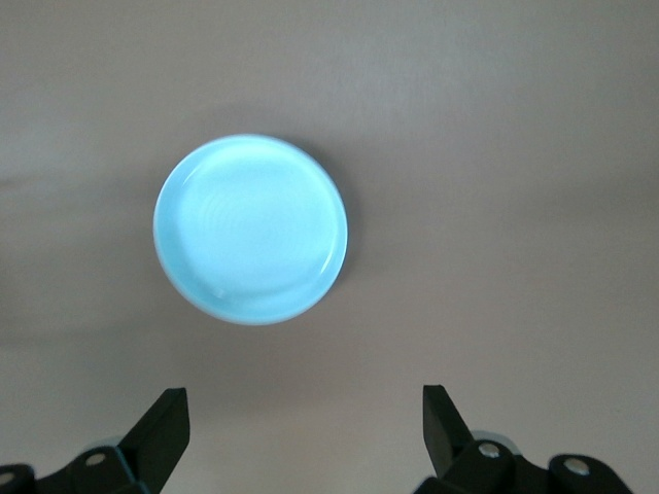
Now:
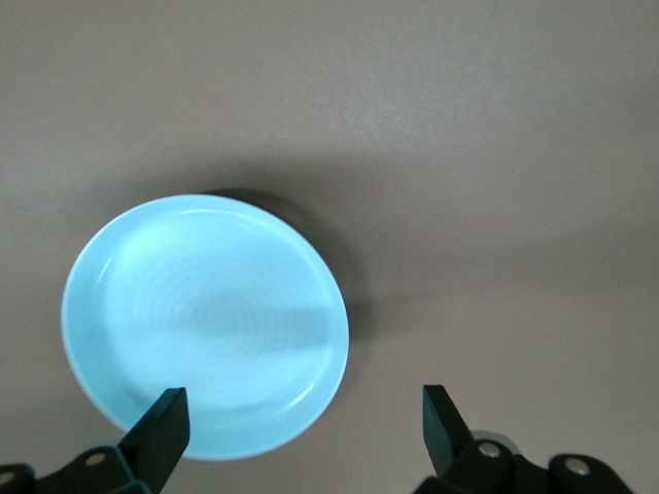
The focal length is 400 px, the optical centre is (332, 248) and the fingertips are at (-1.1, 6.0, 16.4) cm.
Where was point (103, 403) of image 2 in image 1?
[176, 275]
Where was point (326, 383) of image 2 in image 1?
[327, 275]
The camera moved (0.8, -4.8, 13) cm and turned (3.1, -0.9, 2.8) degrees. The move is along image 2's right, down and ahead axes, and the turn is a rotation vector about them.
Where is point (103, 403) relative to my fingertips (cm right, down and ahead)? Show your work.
Match in image 1: (176, 275)
Lens distortion: small
Corrected for the turn = (176, 275) rotated by (-3.1, 0.9, -2.8) degrees = (184, 304)
Shift in y = 304 - 403 = -99 px
Pixels from centre = 304 - 248 = 56 px
Depth = (focal length * move down - pixels from centre * move ahead) / shift = (400 * (-4.8) - 56 * 13) / (-99) = (-1920 - 728) / (-99) = -2648 / (-99) = 26.7 cm
Right of the camera: about -15.4 cm
Down from the camera: about 10.6 cm
Offset = (right, down, depth) - fingertips = (-15.4, 10.6, 26.7) - (-1.1, 6.0, 16.4) = (-14.3, 4.6, 10.3) cm
Is that point where the fingertips would close? no
